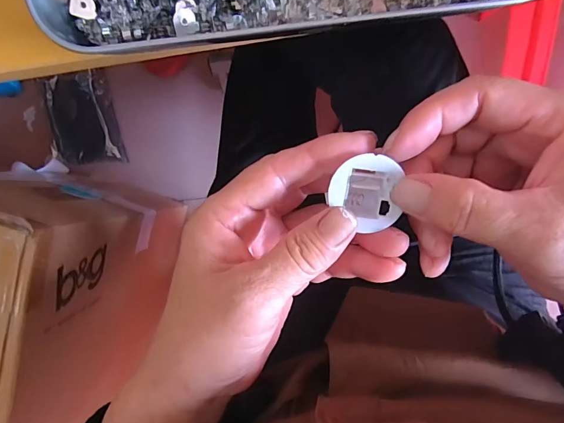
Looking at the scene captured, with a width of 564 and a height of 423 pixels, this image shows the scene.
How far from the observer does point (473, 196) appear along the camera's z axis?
5.49 inches

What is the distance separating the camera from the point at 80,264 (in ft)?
1.204

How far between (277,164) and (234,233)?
0.114 ft

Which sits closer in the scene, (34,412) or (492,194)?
(492,194)

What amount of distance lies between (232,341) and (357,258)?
0.216 ft

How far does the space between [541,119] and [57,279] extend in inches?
14.01

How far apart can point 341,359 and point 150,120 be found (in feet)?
2.160

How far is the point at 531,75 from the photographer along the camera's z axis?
1.810ft

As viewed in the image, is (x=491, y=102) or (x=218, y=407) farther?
(x=218, y=407)

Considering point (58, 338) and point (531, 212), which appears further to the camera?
point (58, 338)

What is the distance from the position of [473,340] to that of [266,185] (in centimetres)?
16.5

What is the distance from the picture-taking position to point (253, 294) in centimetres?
14.3

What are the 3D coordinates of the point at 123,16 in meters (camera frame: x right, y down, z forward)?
(-0.082, -0.101, 0.206)

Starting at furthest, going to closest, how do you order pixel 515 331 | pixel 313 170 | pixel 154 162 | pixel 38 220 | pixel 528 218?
pixel 154 162 → pixel 38 220 → pixel 515 331 → pixel 313 170 → pixel 528 218

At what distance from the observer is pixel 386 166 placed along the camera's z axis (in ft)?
0.520

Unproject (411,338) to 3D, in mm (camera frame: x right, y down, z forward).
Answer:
(78, 77, 230)

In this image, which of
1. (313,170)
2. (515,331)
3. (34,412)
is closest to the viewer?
(313,170)

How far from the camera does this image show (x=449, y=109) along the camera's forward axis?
0.150 meters

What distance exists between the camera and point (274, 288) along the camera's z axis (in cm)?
14.7

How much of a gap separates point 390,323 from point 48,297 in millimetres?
278

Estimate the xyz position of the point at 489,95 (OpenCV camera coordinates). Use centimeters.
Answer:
(7.9, -4.4, 14.8)

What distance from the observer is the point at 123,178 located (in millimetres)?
735

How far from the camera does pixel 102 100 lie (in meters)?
0.716
